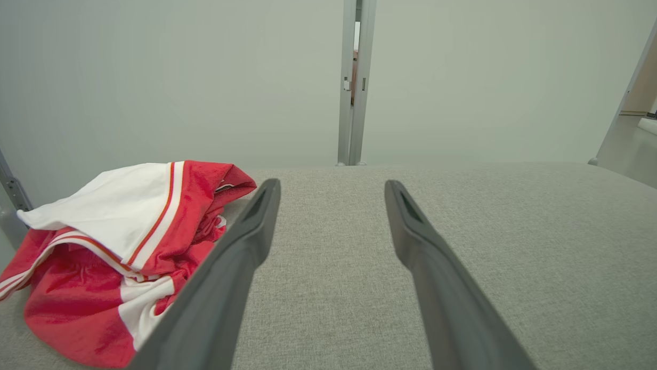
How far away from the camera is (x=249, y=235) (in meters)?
0.08

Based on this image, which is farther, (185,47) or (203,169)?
(185,47)

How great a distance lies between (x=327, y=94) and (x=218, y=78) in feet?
0.97

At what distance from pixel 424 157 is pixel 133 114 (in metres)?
0.88

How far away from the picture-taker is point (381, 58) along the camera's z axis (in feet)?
2.32

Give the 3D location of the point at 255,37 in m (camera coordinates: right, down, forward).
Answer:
(-0.185, -0.374, 0.635)

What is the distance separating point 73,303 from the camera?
0.630 ft

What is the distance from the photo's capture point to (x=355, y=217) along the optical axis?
352mm

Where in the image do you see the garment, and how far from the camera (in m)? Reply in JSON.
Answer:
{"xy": [117, 246], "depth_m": 0.208}

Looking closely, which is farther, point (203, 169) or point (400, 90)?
point (400, 90)

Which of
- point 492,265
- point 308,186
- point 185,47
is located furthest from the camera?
point 185,47

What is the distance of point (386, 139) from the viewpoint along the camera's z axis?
0.83 m

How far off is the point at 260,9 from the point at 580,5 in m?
0.91

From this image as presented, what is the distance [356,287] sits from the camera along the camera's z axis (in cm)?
26.0

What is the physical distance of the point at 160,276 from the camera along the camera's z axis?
225 mm

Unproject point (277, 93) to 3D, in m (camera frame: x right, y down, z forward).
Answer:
(-0.140, -0.256, 0.708)

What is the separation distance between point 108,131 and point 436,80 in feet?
3.10

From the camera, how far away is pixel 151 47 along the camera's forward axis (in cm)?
61.0
